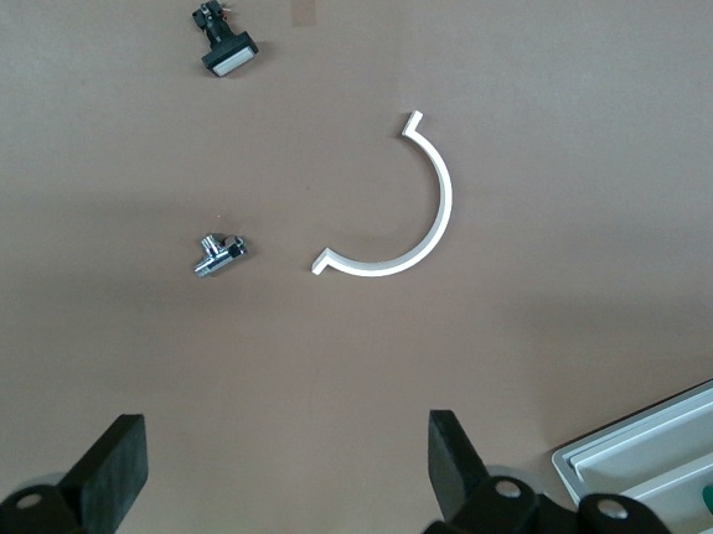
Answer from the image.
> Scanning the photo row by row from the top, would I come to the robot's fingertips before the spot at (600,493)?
Yes.
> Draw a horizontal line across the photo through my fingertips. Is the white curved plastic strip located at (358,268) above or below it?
In the photo, the white curved plastic strip located at (358,268) is above the fingertips.
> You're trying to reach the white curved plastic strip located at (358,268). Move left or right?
It's right for the white curved plastic strip located at (358,268).
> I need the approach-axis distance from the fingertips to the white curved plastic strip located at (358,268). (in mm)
It's 345 mm.
